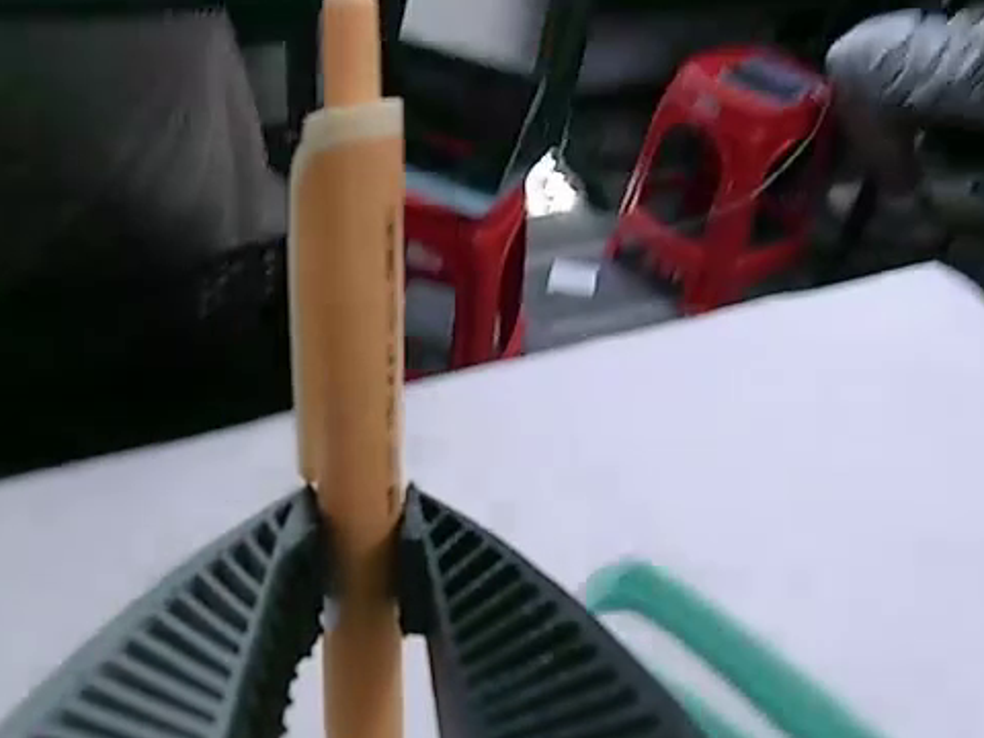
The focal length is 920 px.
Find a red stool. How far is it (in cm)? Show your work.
Location: (755, 109)
Edges: (642, 151), (813, 209)
Span in pixels = sqrt((813 - 642)^2 + (209 - 151)^2) = 181 px
Physical span ≈ 38.0 cm
Distance = focal length * physical span / span in pixels = 920 * 38.0 / 181 = 193.1 cm
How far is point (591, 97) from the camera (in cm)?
252.8
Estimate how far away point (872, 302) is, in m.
0.73
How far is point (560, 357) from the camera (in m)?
0.65
